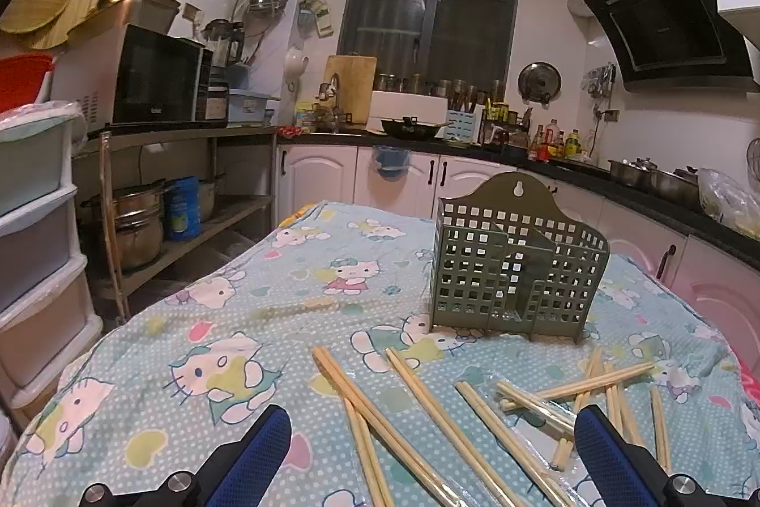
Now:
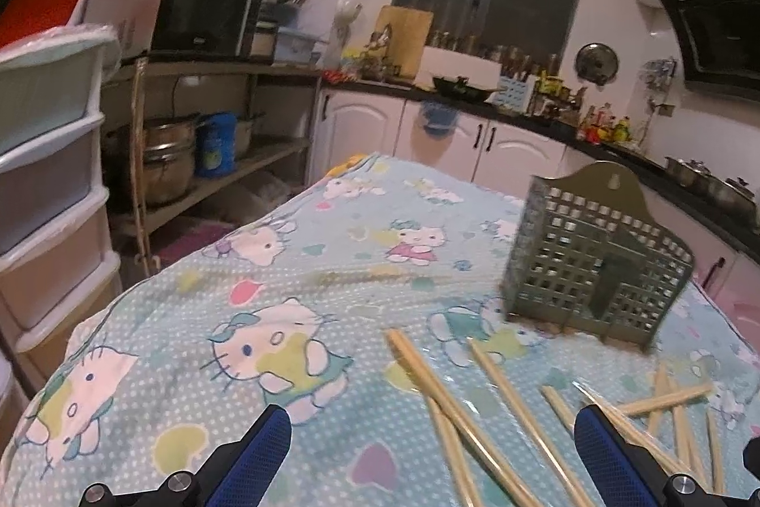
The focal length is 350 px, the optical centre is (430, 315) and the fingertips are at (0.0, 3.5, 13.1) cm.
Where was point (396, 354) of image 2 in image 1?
[320, 367]
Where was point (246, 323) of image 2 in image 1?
[199, 353]
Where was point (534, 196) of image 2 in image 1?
[439, 216]
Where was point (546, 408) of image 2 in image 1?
[459, 401]
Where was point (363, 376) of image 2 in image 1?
[290, 384]
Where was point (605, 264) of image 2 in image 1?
[524, 267]
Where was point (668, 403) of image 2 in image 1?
[600, 384]
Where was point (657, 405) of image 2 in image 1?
[586, 388]
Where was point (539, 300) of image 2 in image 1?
[457, 309]
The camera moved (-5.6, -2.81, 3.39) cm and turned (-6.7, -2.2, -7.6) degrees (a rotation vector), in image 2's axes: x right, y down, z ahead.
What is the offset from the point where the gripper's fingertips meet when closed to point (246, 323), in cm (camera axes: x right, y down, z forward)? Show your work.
Match in image 1: (199, 353)
Lens distortion: noticeable, but triangulation still works here
Without the rotation = (199, 353) rotated by (6.7, 2.2, 7.6) degrees = (218, 282)
Disparity in y = 282 - 323 = -41 px
Pixels from centre = 282 - 315 = -33 px
Depth = (focal length × move down - pixels from centre × move ahead) / disparity = (350 × (-2.81) - (-33) × 3.39) / (-41) = (-983.5 - (-111.87)) / (-41) = -871.63 / (-41) = 21.3 cm
Right of the camera ≈ -12.4 cm
Down from the camera ≈ 0.5 cm
Offset = (right, down, depth) - fingertips = (-12.4, 0.5, 21.3) - (0.0, 3.5, 13.1) = (-12.4, -3.0, 8.2) cm
Would closing now pinch that exact spot? no
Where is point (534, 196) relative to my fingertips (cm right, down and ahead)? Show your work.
Match in image 1: (439, 216)
Lens distortion: too large to triangulate
Estimated depth ≈ 29.2 cm
Right of the camera ≈ 9.3 cm
Down from the camera ≈ -10.7 cm
Offset = (right, down, depth) - fingertips = (9.3, -10.7, 29.2) - (0.0, 3.5, 13.1) = (9.3, -14.2, 16.1) cm
Would closing now pinch that exact spot? no
